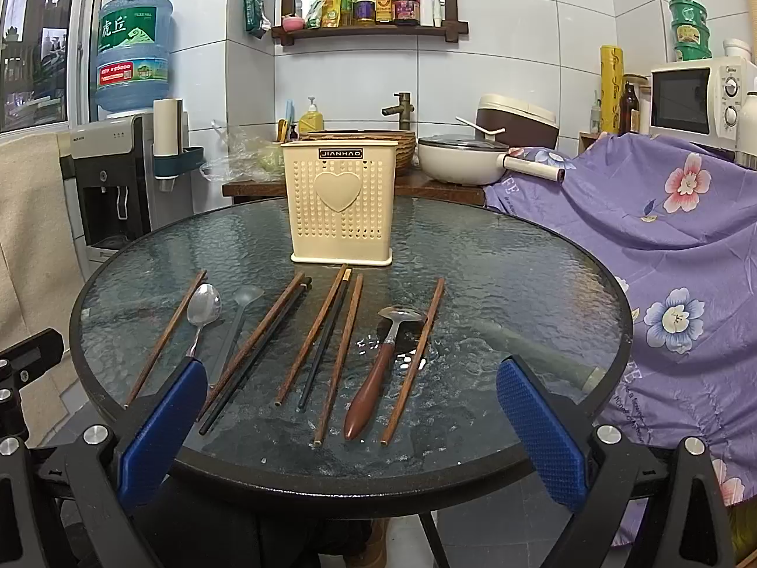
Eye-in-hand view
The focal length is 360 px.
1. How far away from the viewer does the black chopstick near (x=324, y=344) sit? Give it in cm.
About 30.3 centimetres
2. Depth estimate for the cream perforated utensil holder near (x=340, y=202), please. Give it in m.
About 0.440 metres
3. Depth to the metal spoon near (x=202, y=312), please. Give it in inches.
About 13.1 inches
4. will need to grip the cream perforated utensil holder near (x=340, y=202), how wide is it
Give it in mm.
About 132 millimetres
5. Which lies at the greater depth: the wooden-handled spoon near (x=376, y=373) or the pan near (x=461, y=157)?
The pan
